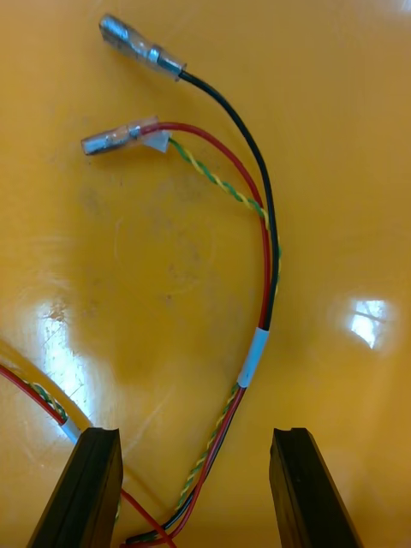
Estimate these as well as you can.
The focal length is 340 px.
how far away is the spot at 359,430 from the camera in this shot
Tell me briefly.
About 140 mm.

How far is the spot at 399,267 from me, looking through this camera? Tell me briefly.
Depth: 119 mm.

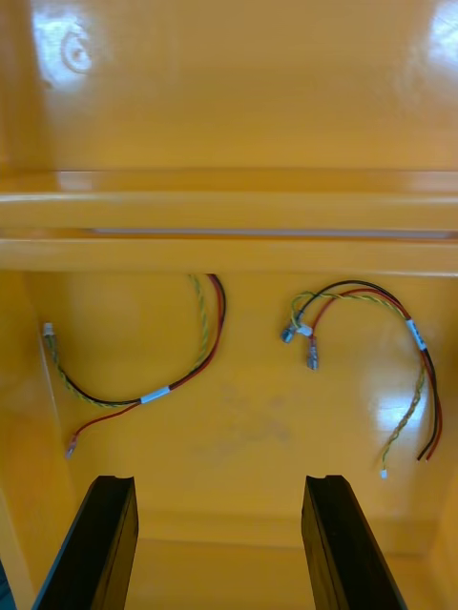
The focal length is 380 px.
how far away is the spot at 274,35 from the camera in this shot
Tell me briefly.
About 180 mm.

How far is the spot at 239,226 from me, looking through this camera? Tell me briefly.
Depth: 154 mm.

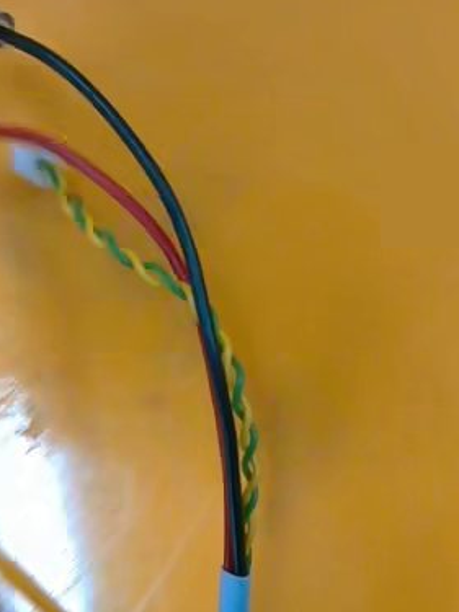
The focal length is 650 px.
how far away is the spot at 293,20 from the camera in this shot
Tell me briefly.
About 109 mm.

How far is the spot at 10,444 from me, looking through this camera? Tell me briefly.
Depth: 126 mm.

